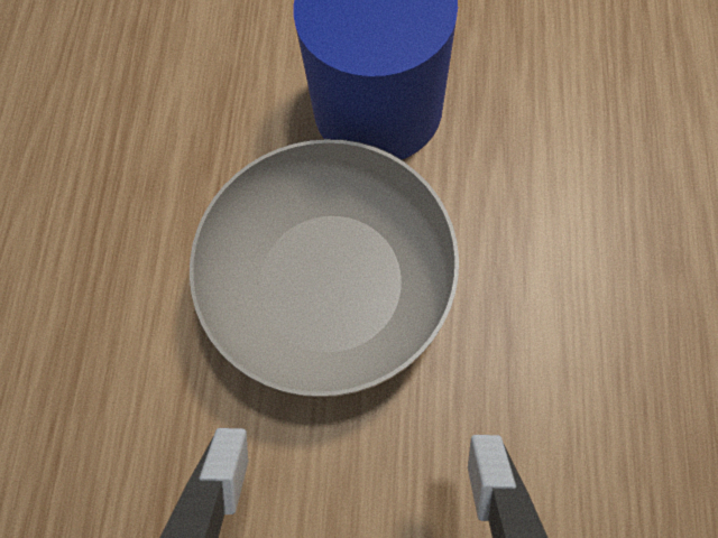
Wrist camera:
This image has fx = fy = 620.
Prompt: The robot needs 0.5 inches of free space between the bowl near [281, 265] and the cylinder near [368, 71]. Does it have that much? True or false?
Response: False.

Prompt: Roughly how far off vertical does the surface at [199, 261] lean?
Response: 8 deg.

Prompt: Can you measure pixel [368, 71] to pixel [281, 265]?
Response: 2.9 inches.

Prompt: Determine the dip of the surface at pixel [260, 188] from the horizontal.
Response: 62 deg.

